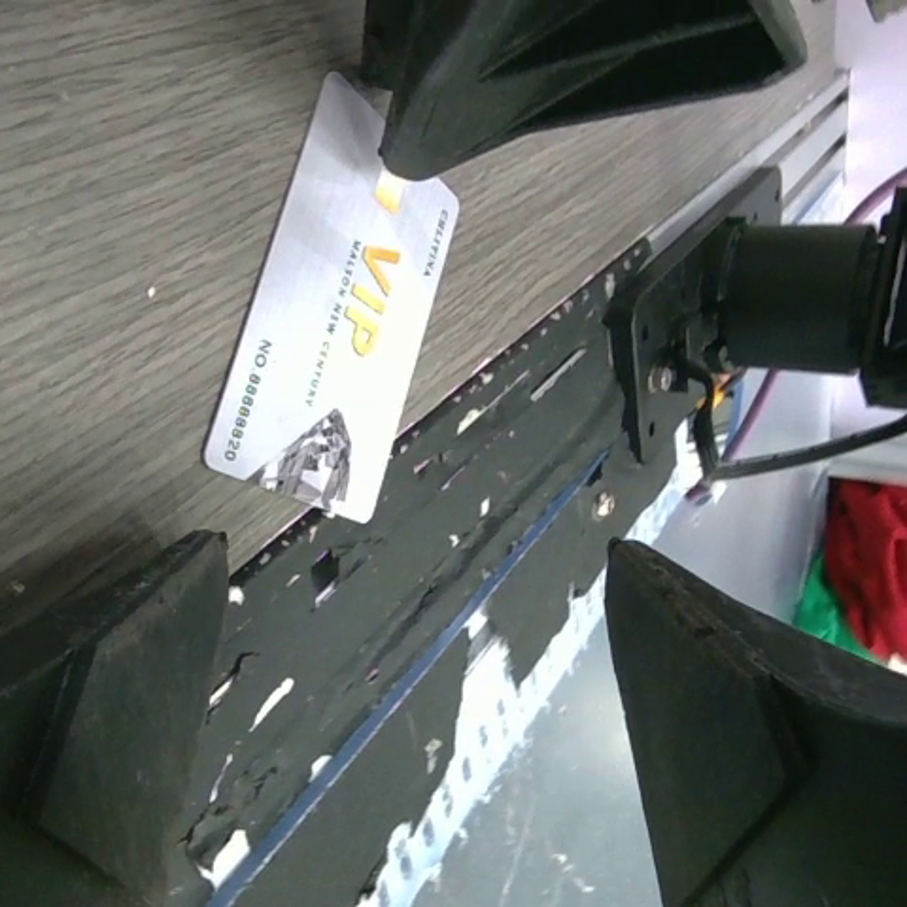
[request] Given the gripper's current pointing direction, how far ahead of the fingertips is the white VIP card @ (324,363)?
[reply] Still 4.7 cm.
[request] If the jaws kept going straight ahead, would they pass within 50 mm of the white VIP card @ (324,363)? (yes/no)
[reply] Yes
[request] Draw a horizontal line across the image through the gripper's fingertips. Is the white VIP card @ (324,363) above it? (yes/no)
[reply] Yes.
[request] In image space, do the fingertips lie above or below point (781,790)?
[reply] The fingertips appear above point (781,790) in the picture.
